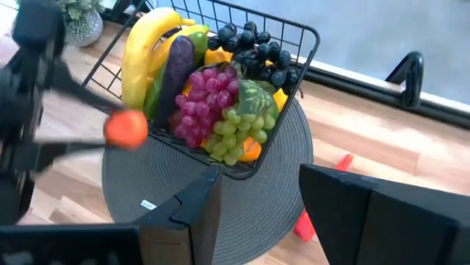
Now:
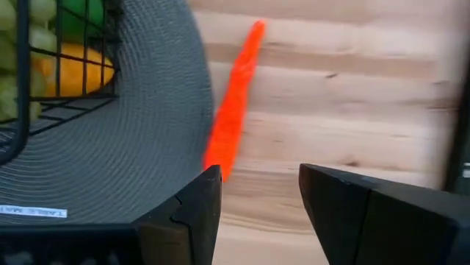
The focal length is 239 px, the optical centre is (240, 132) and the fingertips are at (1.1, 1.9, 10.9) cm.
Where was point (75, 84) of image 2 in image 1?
[249, 154]
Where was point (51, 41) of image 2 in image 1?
[265, 137]
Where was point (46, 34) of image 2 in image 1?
[264, 133]
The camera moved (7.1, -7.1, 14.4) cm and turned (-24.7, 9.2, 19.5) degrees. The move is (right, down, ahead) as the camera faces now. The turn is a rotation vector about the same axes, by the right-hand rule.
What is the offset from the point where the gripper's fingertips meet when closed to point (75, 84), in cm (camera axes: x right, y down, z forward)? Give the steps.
Same point in image 1: (249, 154)
Lens distortion: small
Corrected for the turn = (249, 154) rotated by (24.7, -9.2, -19.5) degrees = (199, 52)
Parallax in x = 199 - 75 = 124 px
Pixels from centre = 199 - 240 = -41 px
Depth = (focal length * move right - pixels from centre * move ahead) / parallax = (239 * 7.1 - (-41) * 14.4) / 124 = (1696.9 - (-590.4)) / 124 = 2287.3 / 124 = 18.4 cm
Right of the camera ~ -12.9 cm
Down from the camera ~ -3.8 cm
From the fingertips = (right, down, depth) - fingertips = (-12.9, -3.8, 18.4) - (1.1, 1.9, 10.9) = (-14.0, -5.7, 7.5) cm
If I closed now, would that point be between the fingertips? no
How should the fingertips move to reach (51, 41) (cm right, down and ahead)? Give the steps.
Same point in image 1: (265, 137)
Lens distortion: small
Corrected for the turn = (265, 137) rotated by (24.7, -9.2, -19.5) degrees = (209, 27)
Parallax in x = 209 - 51 = 158 px
Pixels from centre = 209 - 240 = -31 px
Depth = (focal length * move right - pixels from centre * move ahead) / parallax = (239 * 7.1 - (-31) * 14.4) / 158 = (1696.9 - (-446.4)) / 158 = 2143.3 / 158 = 13.6 cm
Right of the camera ~ -10.9 cm
Down from the camera ~ -5.3 cm
From the fingertips = (right, down, depth) - fingertips = (-10.9, -5.3, 13.6) - (1.1, 1.9, 10.9) = (-12.0, -7.2, 2.7) cm
If I closed now, would that point be between the fingertips? no
